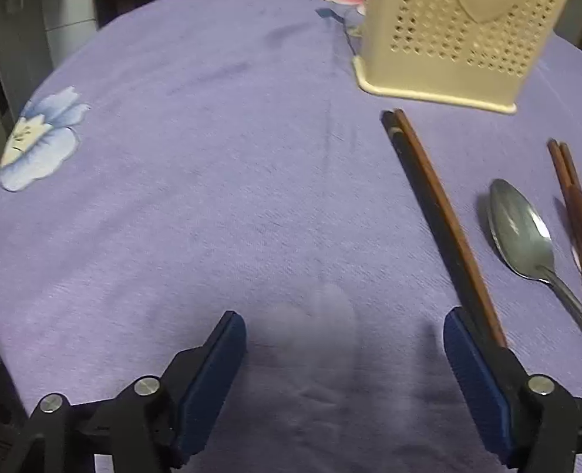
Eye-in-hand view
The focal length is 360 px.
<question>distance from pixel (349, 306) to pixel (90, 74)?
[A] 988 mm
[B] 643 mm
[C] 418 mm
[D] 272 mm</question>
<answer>D</answer>
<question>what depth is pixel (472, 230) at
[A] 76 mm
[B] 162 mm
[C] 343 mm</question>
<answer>B</answer>
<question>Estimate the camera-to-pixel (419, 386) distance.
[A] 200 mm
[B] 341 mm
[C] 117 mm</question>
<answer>C</answer>
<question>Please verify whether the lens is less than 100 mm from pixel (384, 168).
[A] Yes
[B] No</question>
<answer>B</answer>
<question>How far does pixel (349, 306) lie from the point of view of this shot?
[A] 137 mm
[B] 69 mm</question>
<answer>A</answer>
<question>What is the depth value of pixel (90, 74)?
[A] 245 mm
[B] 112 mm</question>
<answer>A</answer>
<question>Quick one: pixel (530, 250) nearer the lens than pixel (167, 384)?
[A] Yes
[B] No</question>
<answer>B</answer>
